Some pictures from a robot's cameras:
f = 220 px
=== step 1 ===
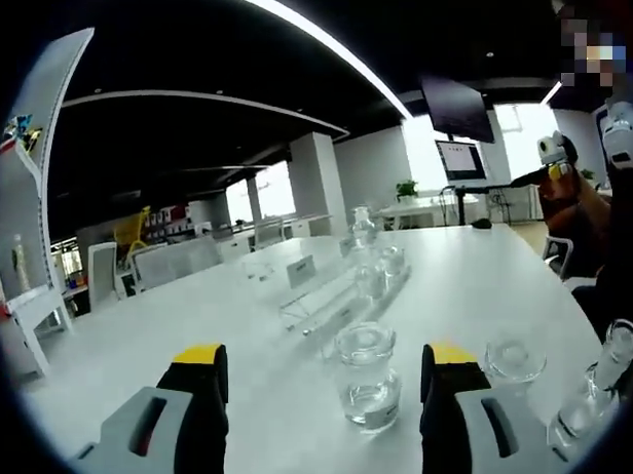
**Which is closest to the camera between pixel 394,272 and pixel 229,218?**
pixel 394,272

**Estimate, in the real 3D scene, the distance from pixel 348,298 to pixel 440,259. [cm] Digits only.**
33.2

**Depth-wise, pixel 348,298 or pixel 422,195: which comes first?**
pixel 348,298

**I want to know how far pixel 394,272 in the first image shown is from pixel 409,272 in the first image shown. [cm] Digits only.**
6.9

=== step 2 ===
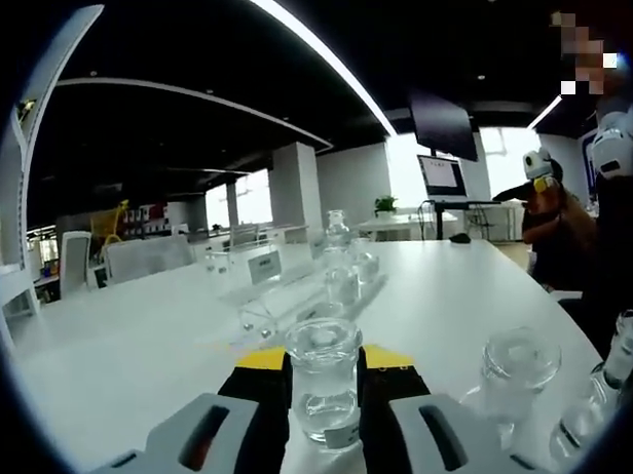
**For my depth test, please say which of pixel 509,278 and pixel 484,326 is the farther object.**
pixel 509,278

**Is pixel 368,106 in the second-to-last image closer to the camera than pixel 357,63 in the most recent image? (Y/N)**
N.

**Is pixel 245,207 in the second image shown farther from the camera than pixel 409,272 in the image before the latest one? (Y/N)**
Y.

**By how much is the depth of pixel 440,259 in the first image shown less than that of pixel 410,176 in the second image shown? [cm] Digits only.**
402.7

